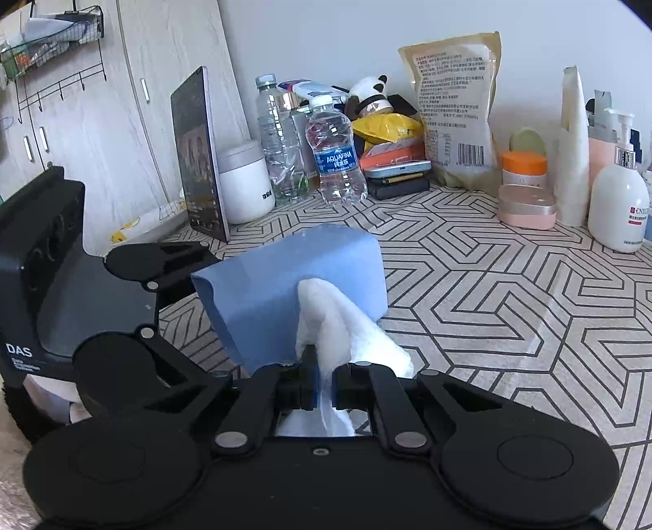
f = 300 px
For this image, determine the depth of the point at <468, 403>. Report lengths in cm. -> Approximately 7 centimeters
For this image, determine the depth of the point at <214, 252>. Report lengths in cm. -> Approximately 39 centimeters
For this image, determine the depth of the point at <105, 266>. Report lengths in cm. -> Approximately 15 centimeters
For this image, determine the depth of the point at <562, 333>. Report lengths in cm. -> Approximately 15 centimeters
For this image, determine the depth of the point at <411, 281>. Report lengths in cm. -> Approximately 24 centimeters
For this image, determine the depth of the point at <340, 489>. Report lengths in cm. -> Approximately 4 centimeters
